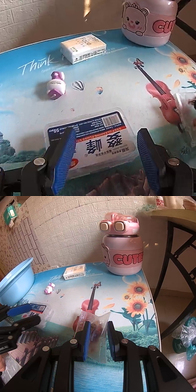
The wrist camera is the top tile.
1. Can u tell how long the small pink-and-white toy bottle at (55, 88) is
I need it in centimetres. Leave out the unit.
3.6
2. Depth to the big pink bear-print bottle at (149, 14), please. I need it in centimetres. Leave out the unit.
23.0
